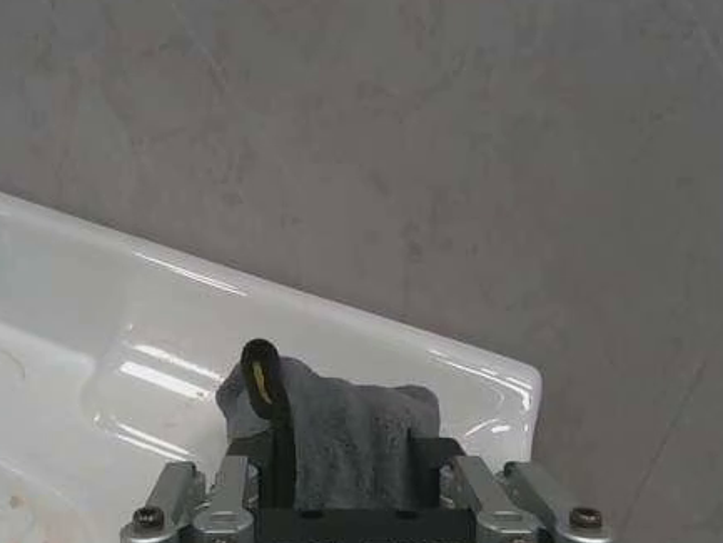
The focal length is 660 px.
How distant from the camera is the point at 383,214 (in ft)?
1.137

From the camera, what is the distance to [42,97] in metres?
0.354

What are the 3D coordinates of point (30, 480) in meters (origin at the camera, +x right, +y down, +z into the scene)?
(-0.142, 0.090, 0.265)

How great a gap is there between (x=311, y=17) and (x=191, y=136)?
8.8 cm

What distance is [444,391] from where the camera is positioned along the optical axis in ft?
1.082

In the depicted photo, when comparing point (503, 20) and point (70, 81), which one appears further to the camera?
point (70, 81)

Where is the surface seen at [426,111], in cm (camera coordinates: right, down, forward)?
(3.2, -7.9, 33.0)

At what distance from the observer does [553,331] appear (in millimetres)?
351

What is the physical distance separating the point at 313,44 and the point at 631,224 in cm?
18.1

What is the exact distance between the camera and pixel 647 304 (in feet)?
1.120

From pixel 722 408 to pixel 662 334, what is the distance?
52 millimetres

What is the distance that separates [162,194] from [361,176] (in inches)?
4.40

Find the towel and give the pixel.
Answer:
(329, 428)

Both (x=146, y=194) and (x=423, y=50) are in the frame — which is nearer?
(x=423, y=50)

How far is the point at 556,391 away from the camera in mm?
359

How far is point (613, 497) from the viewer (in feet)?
1.215

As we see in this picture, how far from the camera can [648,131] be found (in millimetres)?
320
